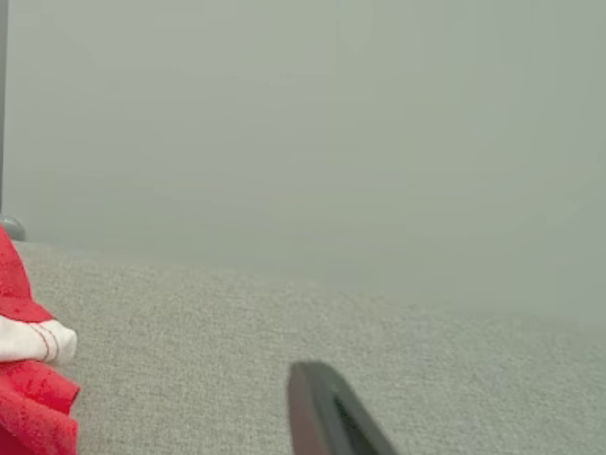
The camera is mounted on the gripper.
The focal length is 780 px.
From the viewpoint of this photo, the spot at pixel 318,328 is 16.5 inches away.
From the look of it, the spot at pixel 397,208 is 31.7 inches from the camera.
From the look of it, the spot at pixel 395,7 is 28.9 inches from the camera.
